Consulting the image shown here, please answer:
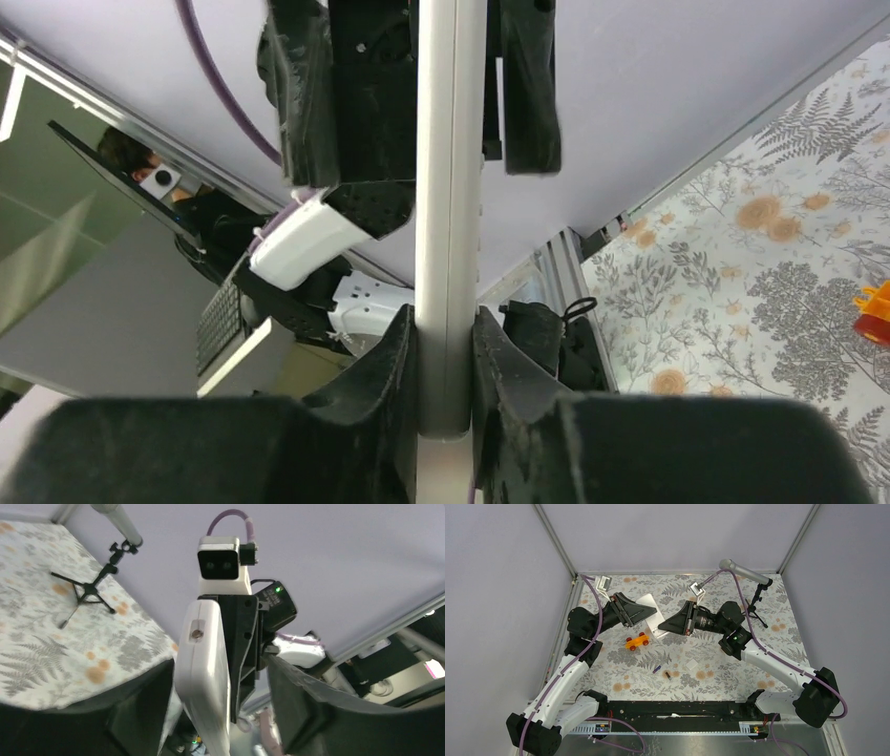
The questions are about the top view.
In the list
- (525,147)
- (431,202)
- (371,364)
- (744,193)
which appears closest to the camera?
(371,364)

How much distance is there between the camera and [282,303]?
0.499 meters

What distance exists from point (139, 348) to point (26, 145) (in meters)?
1.663

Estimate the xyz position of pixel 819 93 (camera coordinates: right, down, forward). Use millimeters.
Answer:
(432, -190, 523)

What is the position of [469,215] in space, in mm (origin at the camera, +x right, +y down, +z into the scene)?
(5, -11, 117)

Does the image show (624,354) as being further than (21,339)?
No

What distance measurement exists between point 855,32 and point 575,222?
0.426m

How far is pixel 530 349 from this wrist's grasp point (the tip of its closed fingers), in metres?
0.354

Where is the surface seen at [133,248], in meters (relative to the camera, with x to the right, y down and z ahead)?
(-1.557, -0.044, 2.220)

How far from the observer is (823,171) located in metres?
0.468

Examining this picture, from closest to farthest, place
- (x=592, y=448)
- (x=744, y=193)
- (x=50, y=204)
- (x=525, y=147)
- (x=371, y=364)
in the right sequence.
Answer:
(x=592, y=448) → (x=371, y=364) → (x=525, y=147) → (x=744, y=193) → (x=50, y=204)

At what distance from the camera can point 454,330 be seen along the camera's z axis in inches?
4.69

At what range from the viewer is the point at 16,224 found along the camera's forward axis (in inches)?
116.61

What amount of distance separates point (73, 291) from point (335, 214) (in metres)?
2.305

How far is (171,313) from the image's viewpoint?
6.910ft

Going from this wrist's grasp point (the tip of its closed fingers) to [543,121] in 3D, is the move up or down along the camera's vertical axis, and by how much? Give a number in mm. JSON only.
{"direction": "up", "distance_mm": 60}

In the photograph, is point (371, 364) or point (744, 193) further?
point (744, 193)

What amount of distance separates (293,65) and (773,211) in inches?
20.59

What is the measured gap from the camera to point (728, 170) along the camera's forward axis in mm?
571

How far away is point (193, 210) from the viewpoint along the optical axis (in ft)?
2.614

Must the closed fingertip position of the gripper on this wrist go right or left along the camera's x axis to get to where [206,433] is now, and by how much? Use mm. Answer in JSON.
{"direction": "left", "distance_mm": 17}

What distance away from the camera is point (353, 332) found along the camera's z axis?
1.716 feet

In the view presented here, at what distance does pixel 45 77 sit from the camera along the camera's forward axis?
2.073 feet

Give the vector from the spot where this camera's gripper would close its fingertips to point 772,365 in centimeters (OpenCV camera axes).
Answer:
(29.3, 8.0, 25.7)

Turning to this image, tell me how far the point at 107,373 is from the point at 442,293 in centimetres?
233.1

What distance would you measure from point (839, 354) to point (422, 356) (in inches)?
16.38

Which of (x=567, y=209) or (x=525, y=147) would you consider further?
(x=567, y=209)
